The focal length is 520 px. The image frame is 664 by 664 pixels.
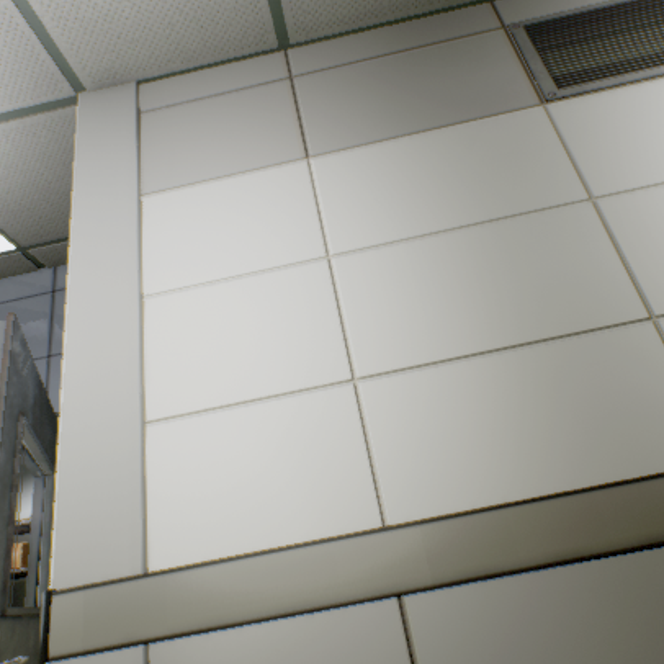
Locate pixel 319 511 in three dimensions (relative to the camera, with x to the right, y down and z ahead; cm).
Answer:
(-4, 54, 163)

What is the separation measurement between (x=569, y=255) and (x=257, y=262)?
114cm

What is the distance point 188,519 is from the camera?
167 centimetres

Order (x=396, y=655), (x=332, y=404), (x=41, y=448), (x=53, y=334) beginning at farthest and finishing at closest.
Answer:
(x=53, y=334)
(x=41, y=448)
(x=332, y=404)
(x=396, y=655)

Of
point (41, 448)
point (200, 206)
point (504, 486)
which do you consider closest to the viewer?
point (504, 486)

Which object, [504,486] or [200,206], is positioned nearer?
[504,486]

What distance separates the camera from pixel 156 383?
6.09ft

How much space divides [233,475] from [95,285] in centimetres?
93

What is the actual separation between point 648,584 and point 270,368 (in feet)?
4.12

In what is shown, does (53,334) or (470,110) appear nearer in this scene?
(470,110)

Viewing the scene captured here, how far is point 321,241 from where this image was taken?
79.2 inches

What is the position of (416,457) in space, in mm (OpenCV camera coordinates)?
(260, 386, 1662)

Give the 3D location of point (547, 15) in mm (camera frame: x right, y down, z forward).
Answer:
(977, -1445, 2334)

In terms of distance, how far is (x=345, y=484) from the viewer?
1.65 metres

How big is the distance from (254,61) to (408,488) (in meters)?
2.05

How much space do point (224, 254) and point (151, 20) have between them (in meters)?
1.12

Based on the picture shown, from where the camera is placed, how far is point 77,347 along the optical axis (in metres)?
1.91

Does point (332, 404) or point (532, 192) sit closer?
point (332, 404)

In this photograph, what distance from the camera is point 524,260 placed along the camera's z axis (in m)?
1.88

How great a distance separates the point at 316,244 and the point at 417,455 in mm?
866

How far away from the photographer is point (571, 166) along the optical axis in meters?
2.02

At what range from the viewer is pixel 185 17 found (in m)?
2.20

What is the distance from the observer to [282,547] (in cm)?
156
